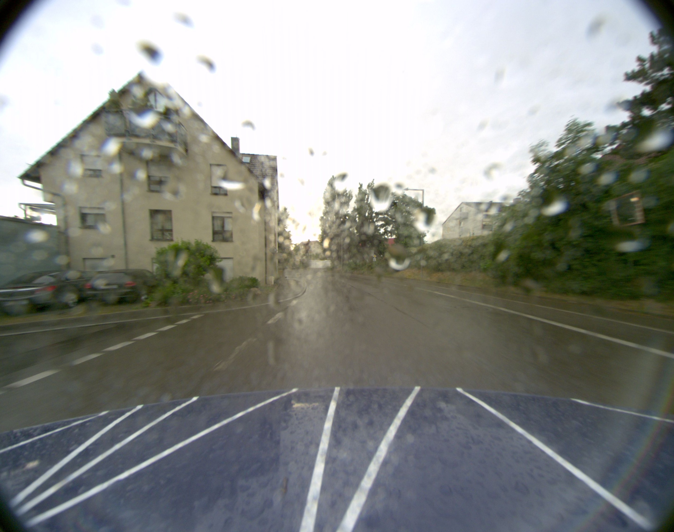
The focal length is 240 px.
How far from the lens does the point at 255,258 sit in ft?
47.9

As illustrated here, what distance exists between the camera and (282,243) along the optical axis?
1322 inches

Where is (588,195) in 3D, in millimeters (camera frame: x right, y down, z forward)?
(8568, -2513, 8120)

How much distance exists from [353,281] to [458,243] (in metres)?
10.4

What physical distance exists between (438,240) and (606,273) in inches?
569

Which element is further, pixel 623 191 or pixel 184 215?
pixel 184 215

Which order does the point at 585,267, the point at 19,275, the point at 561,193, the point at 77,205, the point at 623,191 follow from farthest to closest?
1. the point at 77,205
2. the point at 19,275
3. the point at 561,193
4. the point at 585,267
5. the point at 623,191

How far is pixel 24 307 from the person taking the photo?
808 centimetres

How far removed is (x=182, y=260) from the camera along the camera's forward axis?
10943 mm

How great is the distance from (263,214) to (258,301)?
8.22 metres

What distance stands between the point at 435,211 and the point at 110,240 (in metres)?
38.5

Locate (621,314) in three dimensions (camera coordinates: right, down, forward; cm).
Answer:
(802, 129, 672)

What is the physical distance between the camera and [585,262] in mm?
8462

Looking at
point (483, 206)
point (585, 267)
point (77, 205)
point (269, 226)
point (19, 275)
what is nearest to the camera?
point (585, 267)

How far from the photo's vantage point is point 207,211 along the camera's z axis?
45.6 feet

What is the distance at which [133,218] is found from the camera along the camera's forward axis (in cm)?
1316

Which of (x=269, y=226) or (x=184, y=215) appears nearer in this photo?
(x=184, y=215)

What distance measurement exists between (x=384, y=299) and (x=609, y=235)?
7846 mm

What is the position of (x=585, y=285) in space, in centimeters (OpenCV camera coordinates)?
(849, 58, 814)

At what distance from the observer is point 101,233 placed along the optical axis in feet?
42.4

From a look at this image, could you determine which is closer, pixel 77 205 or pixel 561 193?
pixel 561 193

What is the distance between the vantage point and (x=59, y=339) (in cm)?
626

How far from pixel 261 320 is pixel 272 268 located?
11.3 metres
